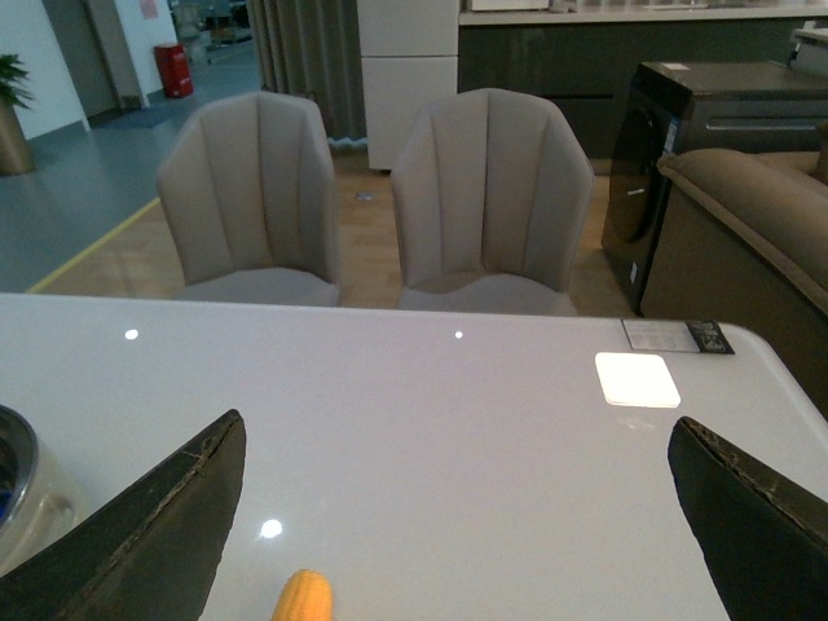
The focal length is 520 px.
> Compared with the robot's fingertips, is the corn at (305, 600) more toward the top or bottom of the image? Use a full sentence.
The corn at (305, 600) is nearer the bottom of the image than the robot's fingertips.
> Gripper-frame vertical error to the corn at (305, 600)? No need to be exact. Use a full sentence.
In the gripper's own frame, the vertical correction needed to align with the corn at (305, 600) is 29 cm down.
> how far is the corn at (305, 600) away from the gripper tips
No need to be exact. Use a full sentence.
The distance separating the corn at (305, 600) from the fingertips is 34 cm.
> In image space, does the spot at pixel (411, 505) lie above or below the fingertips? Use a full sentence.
The spot at pixel (411, 505) appears below the fingertips in the frame.
